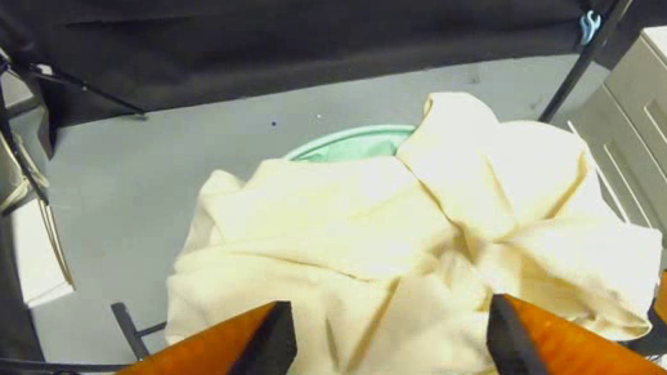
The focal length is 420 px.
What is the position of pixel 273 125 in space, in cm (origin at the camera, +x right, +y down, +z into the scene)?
(-14.5, -16.4, 96.7)

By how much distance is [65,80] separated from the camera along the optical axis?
70.9cm

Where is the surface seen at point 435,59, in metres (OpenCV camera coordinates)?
(0.267, -0.379, 1.009)

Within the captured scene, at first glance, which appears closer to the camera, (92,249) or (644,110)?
(644,110)

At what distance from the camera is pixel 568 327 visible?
120 millimetres

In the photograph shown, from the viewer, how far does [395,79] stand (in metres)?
1.04

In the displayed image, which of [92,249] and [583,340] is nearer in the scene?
[583,340]

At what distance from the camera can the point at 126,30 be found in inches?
28.72

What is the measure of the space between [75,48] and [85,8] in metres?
0.13

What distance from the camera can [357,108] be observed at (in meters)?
1.00

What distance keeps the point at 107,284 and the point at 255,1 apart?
2.416 ft

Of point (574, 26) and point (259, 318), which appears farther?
point (574, 26)

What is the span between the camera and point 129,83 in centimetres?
89.3

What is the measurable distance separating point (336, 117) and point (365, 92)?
4.68 inches

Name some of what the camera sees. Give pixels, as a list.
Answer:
- crumpled cream-coloured cloth garment (410, 253)

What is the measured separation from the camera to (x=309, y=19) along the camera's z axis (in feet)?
2.72

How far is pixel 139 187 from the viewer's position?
863 millimetres

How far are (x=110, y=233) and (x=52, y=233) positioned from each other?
0.15m
